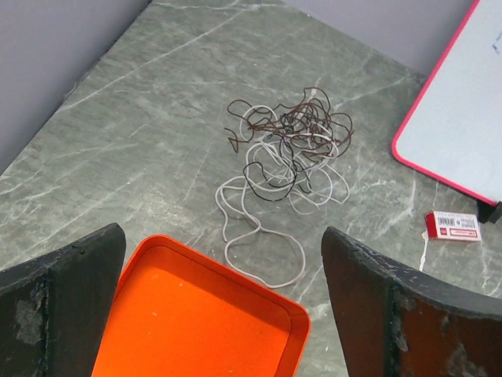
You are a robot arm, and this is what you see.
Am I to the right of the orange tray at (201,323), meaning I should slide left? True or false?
true
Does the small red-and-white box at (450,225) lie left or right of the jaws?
right
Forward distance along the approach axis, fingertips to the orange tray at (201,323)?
3.5 centimetres
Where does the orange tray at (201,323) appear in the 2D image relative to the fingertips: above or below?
below
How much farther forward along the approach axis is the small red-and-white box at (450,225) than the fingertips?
17.0 centimetres
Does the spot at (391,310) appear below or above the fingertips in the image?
below
